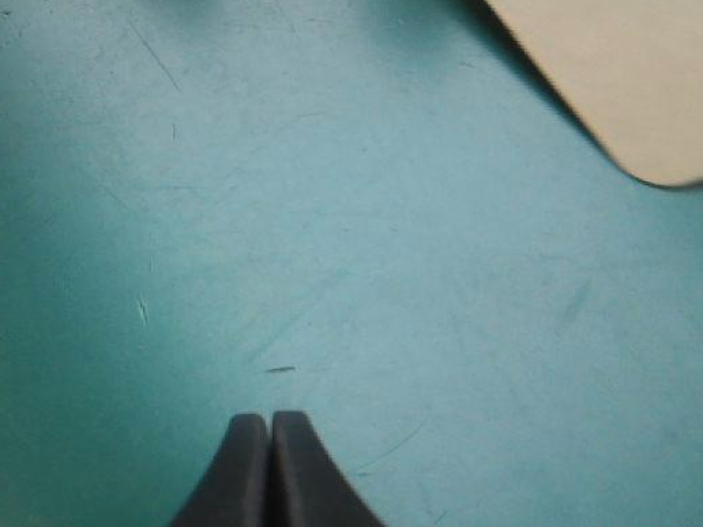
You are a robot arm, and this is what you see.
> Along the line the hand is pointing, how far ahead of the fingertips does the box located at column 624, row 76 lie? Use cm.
15.6 cm
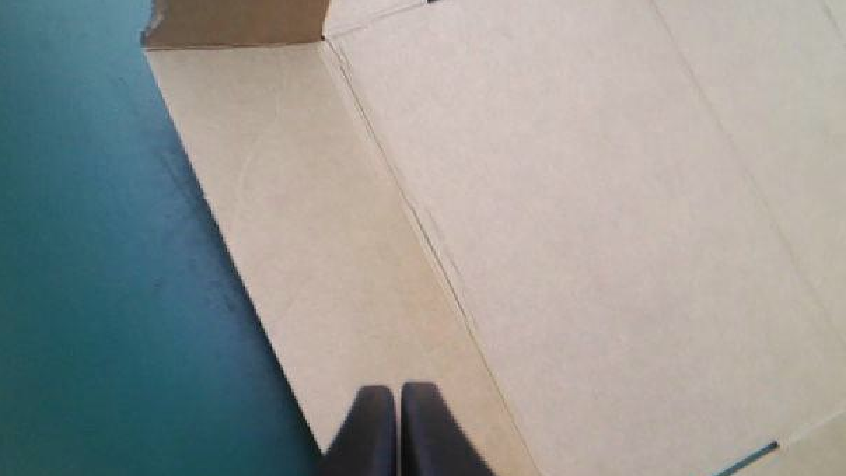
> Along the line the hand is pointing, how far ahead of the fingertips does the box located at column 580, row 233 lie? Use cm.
23.4 cm
